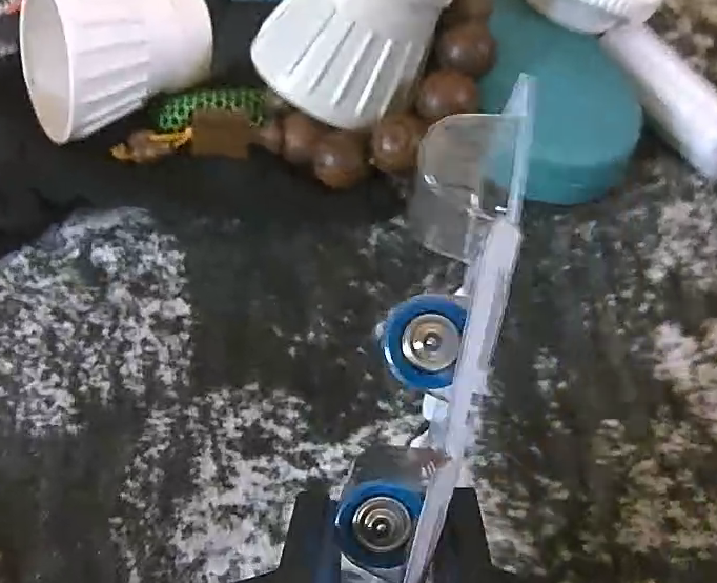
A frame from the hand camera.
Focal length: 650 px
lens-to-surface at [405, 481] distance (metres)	0.111
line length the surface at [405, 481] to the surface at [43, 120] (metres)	0.179
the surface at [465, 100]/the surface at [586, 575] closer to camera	surface at [586, 575]
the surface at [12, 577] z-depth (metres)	0.185
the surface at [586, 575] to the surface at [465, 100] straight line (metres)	0.156
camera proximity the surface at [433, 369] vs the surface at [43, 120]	surface at [433, 369]
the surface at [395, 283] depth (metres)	0.232
